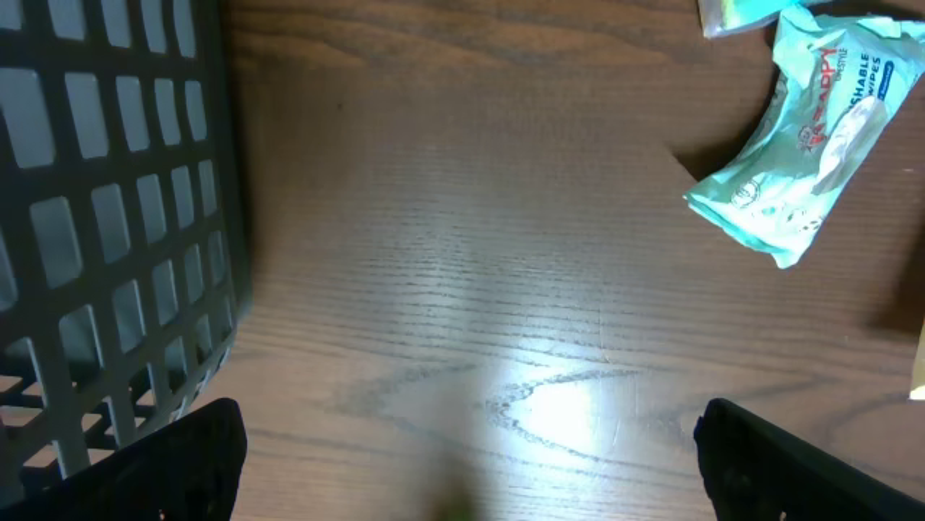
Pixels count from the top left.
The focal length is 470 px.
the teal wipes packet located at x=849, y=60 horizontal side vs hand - Right
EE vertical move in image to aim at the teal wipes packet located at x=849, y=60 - Up
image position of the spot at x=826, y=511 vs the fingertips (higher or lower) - Lower
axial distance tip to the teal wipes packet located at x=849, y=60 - 14 centimeters
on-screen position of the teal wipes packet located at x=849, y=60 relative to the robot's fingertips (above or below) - Above
